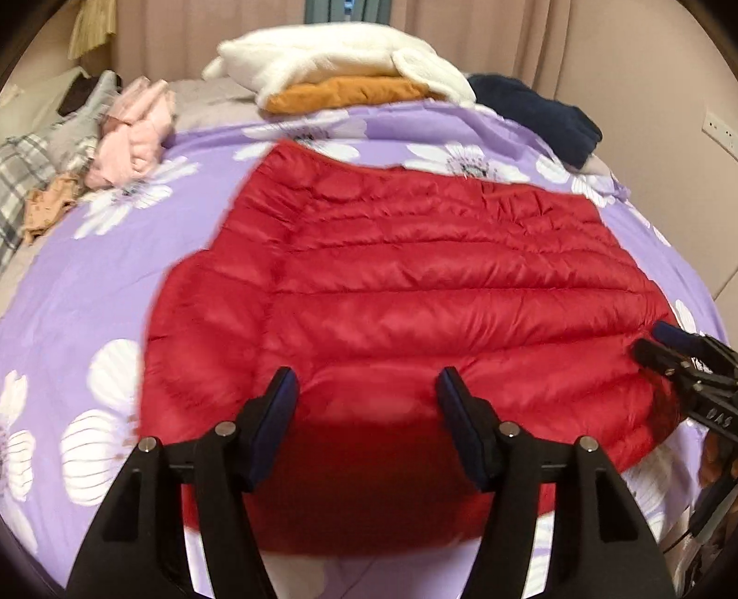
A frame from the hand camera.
Which is nearer in depth, the red quilted jacket located at (x=417, y=299) or the orange garment located at (x=351, y=92)?
[A] the red quilted jacket
[B] the orange garment
A
Estimate how far from the lens the surface at (x=277, y=257) is.
[A] 363mm
[B] 173mm
B
How far away does the surface at (x=449, y=116) sit from the point where this was shot?
[A] 218mm
[B] 323mm
[C] 479mm
C
Would you say the surface at (x=593, y=260) lies more than 80mm from where the camera is?
[A] Yes
[B] No
A
Who's farther from the camera here, the surface at (x=571, y=316) or the surface at (x=464, y=388)?
[A] the surface at (x=571, y=316)
[B] the surface at (x=464, y=388)
A
300mm — is the surface at (x=251, y=279) closer than that to the camera?
[A] No
[B] Yes
B
Tell me the distance from the camera to the surface at (x=346, y=130).
[A] 173mm
[B] 286mm
[C] 475mm
[D] 786mm
C
Measure the straight-line distance from the surface at (x=251, y=279) to the orange garment located at (x=351, y=92).
[A] 490mm
[B] 950mm
A
